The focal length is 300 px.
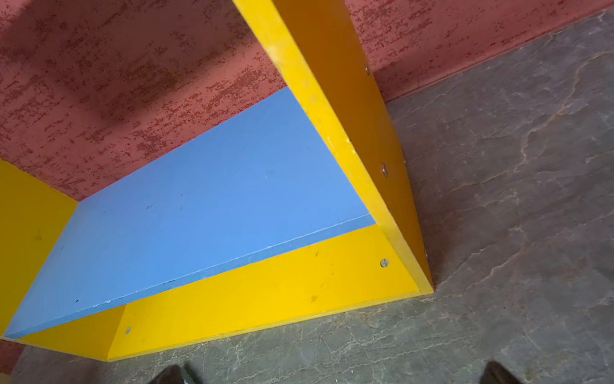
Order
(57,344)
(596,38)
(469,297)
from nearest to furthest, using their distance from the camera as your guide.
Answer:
(469,297) < (596,38) < (57,344)

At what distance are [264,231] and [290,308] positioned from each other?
0.146 m

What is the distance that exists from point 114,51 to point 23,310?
1.153 feet

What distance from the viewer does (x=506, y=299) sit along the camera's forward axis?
0.246 m

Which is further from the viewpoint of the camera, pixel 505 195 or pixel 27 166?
pixel 27 166

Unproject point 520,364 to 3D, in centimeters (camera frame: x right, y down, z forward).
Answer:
(16.7, 12.7, 21.8)

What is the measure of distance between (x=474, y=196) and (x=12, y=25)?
2.111 feet

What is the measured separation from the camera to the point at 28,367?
0.612 m

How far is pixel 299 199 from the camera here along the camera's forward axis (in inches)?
9.36

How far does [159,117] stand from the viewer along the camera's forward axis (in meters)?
0.564

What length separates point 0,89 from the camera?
0.544 m

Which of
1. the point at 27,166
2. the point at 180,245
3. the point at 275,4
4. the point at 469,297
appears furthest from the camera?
the point at 27,166

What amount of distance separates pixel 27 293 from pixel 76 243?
8.8 cm

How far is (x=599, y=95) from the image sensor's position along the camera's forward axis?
0.990 ft

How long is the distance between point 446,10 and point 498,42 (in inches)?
3.73

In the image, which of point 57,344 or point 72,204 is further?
point 72,204

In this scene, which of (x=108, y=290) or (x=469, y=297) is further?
(x=108, y=290)

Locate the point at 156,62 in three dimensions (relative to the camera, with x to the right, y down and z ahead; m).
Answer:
(-0.225, -0.182, 0.486)

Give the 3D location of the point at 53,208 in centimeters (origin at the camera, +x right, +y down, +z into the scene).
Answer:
(-38.4, 2.6, 48.8)

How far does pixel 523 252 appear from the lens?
0.852ft

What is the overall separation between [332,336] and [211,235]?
6.30 inches

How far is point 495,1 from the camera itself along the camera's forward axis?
0.387 m

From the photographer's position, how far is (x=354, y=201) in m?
0.206
